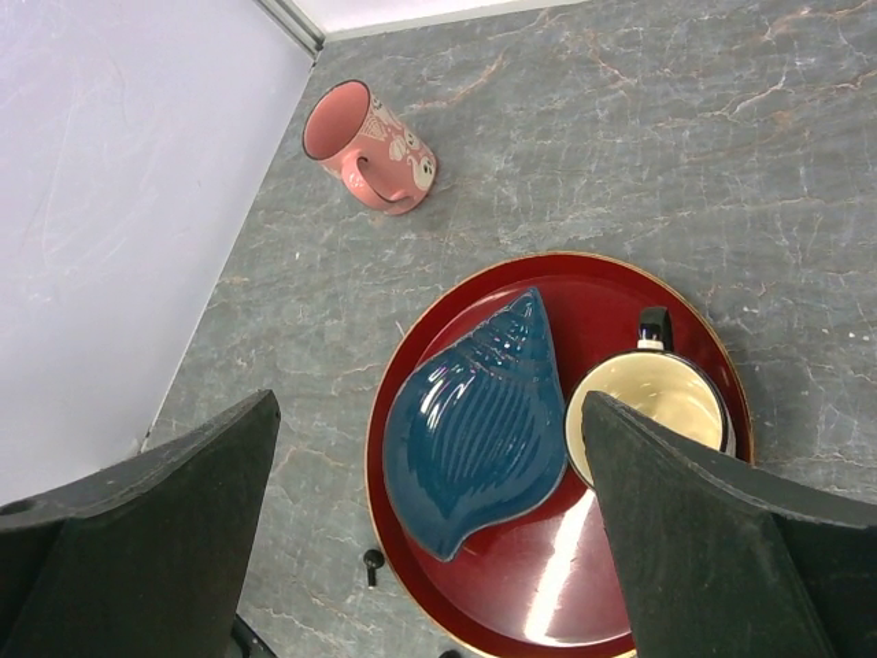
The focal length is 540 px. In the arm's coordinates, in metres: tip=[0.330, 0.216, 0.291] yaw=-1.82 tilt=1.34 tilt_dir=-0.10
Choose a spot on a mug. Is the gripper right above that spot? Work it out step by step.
Mug: at (400, 184)
Where the gripper would land: (653, 500)
Error right in the picture ≈ -0.178 m
Error up in the picture ≈ 0.310 m
Picture right, in the arm's axes = (cos(yaw), sin(yaw)) = (cos(-1.82), sin(-1.82)) = (-0.247, -0.969)
Picture up, in the arm's axes = (-sin(yaw), cos(yaw)) = (0.969, -0.247)
Move = error right * picture right + error up * picture up = -0.178 * (-0.247, -0.969) + 0.310 * (0.969, -0.247) = (0.344, 0.096) m
Goal = tip + move = (0.330, 0.216) + (0.344, 0.096) = (0.674, 0.312) m
Distance to move = sqrt(0.344^2 + 0.096^2) = 0.357 m
Lined up (within 0.02 m)? 0.357 >= 0.02, so no
